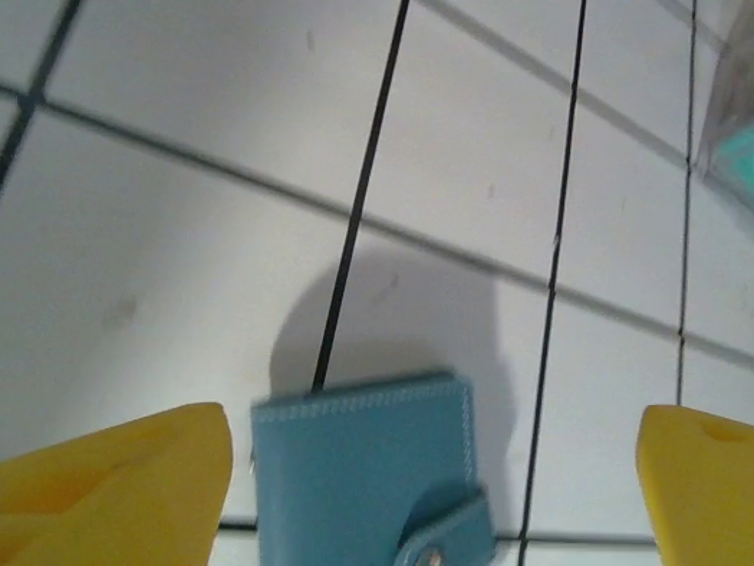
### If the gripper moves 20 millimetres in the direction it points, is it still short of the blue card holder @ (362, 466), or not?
yep

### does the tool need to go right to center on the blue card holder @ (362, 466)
nope

